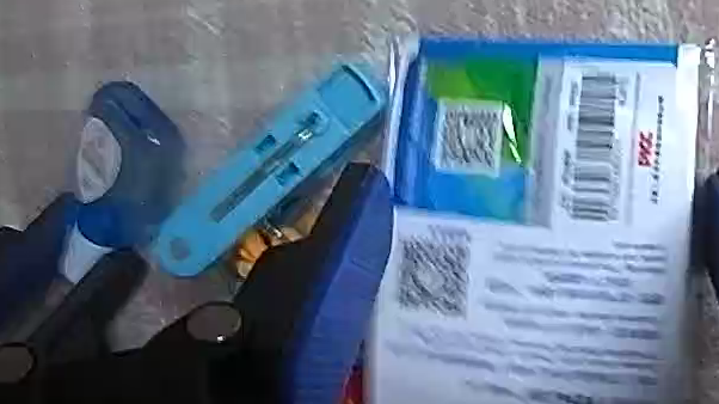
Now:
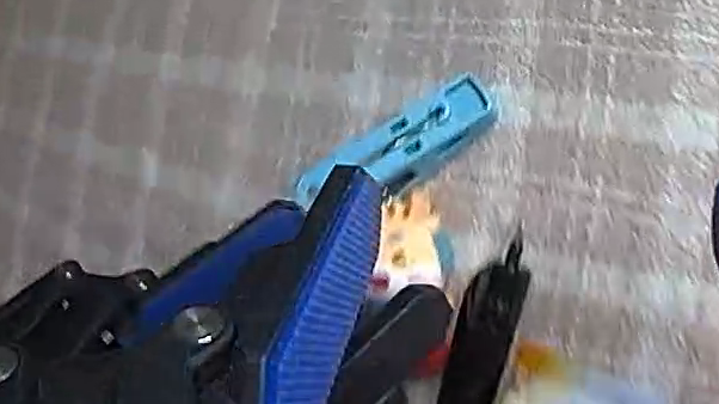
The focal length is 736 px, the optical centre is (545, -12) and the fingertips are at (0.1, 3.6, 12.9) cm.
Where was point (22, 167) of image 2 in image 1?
out of view
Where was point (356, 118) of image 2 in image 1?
[208, 120]
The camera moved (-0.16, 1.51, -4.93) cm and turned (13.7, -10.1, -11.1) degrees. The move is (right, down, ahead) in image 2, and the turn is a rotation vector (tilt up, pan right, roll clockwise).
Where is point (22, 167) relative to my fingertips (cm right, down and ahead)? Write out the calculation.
In image 1: out of view, so can't triangulate
Depth ≈ 25.1 cm
Right of the camera ≈ -22.6 cm
Down from the camera ≈ 7.7 cm
Offset = (right, down, depth) − fingertips = (-22.6, 7.7, 25.1) − (0.1, 3.6, 12.9) = (-22.7, 4.1, 12.2) cm
Between the fingers? no
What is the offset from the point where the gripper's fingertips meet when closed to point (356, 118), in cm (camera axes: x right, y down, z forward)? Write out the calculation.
In image 1: (208, 120)
Lens distortion: significant, but it mostly cancels in the depth
Without the rotation = (208, 120) rotated by (-13.7, 10.1, 11.1) degrees = (303, 240)
Parallax in y = 240 − 118 = 122 px
Pixels from centre = 240 − (-12) = 252 px
Depth = (focal length × move down − pixels from centre × move ahead) ÷ parallax = (736 × 1.51 − 252 × (-4.93)) ÷ 122 = (1111.36 − (-1242.36)) ÷ 122 = 2353.72 ÷ 122 = 19.3 cm
Right of the camera ≈ -5.1 cm
Down from the camera ≈ 3.5 cm
Offset = (right, down, depth) − fingertips = (-5.1, 3.5, 19.3) − (0.1, 3.6, 12.9) = (-5.2, -0.1, 6.4) cm
Between the fingers? no
